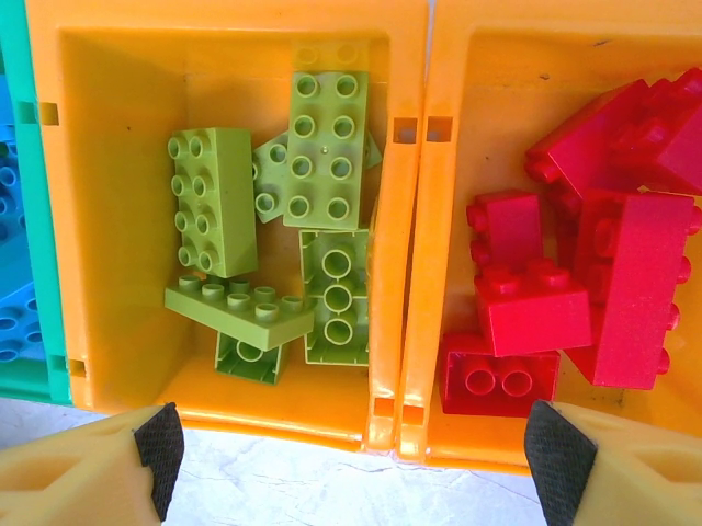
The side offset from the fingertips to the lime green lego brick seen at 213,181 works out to 5.7cm to the left.
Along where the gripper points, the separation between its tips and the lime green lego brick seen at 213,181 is 10.7cm.
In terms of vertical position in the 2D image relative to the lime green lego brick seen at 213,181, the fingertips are further down.
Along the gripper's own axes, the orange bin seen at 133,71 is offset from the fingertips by 8.2cm to the left, 6.7cm up and 10.8cm forward.
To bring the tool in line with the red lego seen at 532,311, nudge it right.
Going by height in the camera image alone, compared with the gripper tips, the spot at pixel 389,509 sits lower.
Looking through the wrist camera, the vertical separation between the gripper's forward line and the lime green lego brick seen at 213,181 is 2.5cm up.
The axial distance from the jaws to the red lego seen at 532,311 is 5.0cm.
